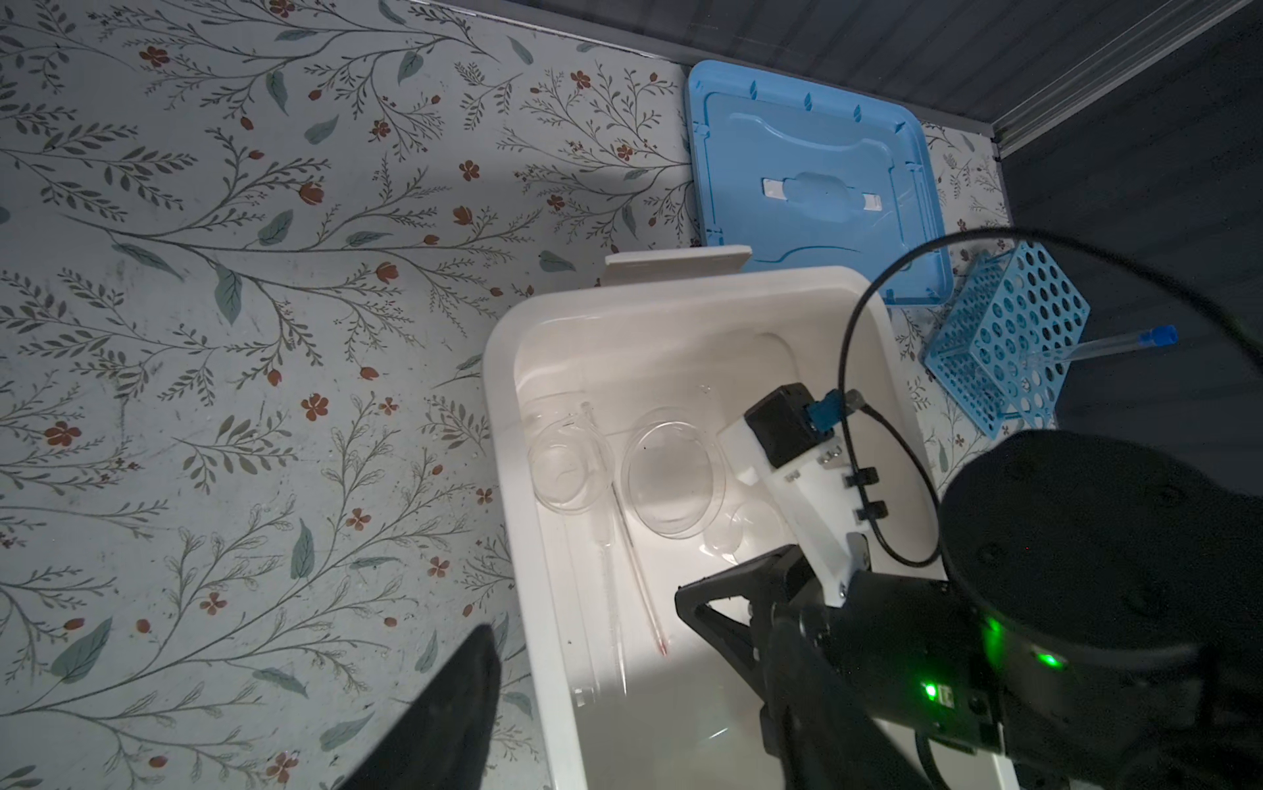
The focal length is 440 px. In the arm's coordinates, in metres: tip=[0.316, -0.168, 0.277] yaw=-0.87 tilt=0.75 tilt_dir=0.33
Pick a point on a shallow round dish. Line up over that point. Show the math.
Shallow round dish: pixel (673, 465)
Spot straight below the gripper: (553, 582)
Gap right in the picture ≈ 0.131 m
Gap up in the picture ≈ 0.061 m
Picture right, in the arm's axes = (cos(yaw), sin(yaw)) = (cos(-0.87), sin(-0.87)) = (0.645, -0.764)
Picture up, in the arm's axes = (-sin(yaw), cos(yaw)) = (0.764, 0.645)
Move = gap right × picture right + gap up × picture up = 0.131 × (0.645, -0.764) + 0.061 × (0.764, 0.645) = (0.131, -0.061) m
Goal = tip + move = (0.316, -0.168) + (0.131, -0.061) = (0.447, -0.229) m
Distance to move = √(0.131² + (-0.061)²) = 0.145 m
Lined up before moving (within 0.02 m)? 0.145 ≥ 0.02, so no
